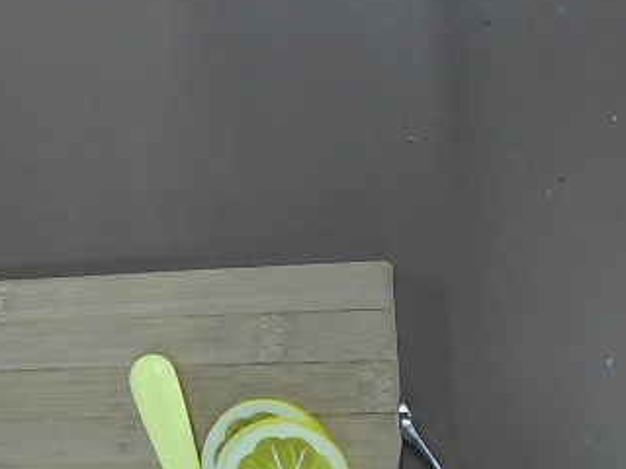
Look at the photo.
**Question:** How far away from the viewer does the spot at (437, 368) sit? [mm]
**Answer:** 397

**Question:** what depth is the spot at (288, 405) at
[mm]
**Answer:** 388

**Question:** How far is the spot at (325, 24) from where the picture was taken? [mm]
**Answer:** 411

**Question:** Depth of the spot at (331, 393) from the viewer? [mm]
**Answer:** 390

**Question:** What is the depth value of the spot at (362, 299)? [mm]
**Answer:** 388

